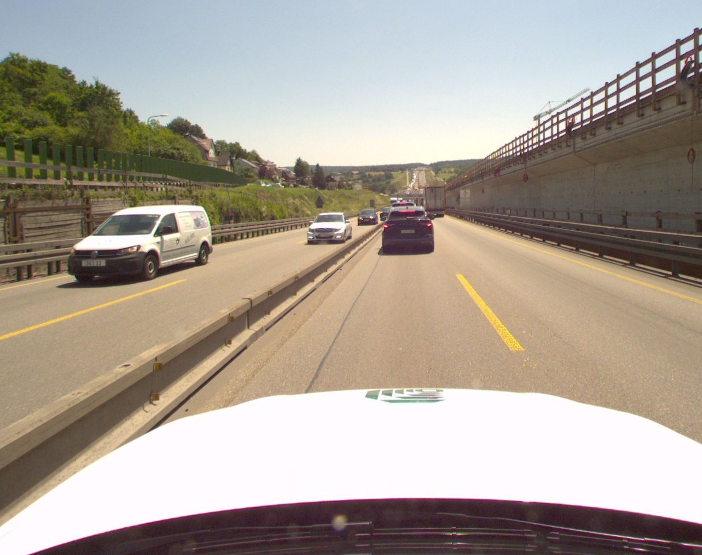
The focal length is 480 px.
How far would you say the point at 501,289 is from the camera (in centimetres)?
864

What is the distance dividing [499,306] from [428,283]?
8.14 ft

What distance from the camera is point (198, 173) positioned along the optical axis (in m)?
32.7

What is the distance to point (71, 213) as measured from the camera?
16.3 meters

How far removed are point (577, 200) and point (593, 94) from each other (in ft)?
23.3

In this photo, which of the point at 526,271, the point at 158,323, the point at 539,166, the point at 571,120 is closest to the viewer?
the point at 158,323

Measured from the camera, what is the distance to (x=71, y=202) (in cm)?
1627

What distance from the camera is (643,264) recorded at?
1240cm

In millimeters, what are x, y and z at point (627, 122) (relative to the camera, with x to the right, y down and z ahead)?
(10127, -5525, 16021)

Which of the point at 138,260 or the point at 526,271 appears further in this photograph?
the point at 138,260

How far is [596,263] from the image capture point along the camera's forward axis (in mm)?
12000

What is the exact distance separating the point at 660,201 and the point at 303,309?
14836 mm

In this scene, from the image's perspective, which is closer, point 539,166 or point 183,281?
point 183,281

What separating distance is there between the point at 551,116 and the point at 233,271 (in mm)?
19690

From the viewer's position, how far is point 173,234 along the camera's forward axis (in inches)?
521

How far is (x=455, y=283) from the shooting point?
937cm

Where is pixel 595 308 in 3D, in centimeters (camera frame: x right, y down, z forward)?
(359, 44, 680)

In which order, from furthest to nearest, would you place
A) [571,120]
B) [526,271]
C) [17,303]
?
[571,120]
[526,271]
[17,303]

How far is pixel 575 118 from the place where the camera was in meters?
21.0

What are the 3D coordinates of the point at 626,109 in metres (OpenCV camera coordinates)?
(10.16, -6.05, 16.04)

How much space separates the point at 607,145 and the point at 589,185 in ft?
16.1

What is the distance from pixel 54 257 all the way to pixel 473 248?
1286cm

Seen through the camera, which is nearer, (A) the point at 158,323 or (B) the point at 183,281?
(A) the point at 158,323
